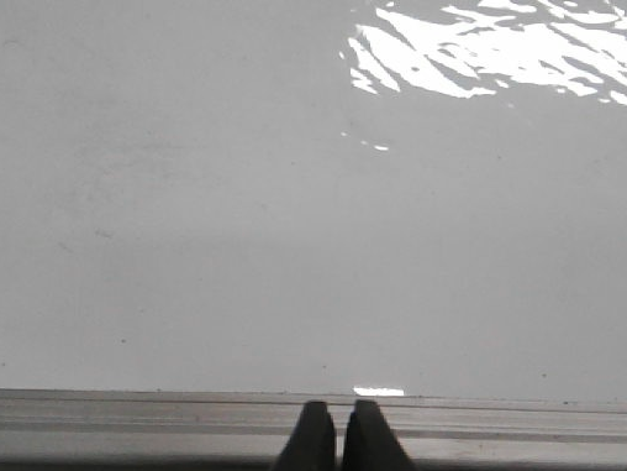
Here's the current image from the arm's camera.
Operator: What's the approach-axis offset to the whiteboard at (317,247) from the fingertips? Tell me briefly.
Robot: Roughly 0.072 meters ahead of the tips.
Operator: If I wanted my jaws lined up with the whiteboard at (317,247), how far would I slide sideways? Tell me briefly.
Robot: I'd say 0.005 meters to the left.
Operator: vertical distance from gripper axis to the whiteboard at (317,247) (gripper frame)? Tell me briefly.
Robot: 0.016 meters up.
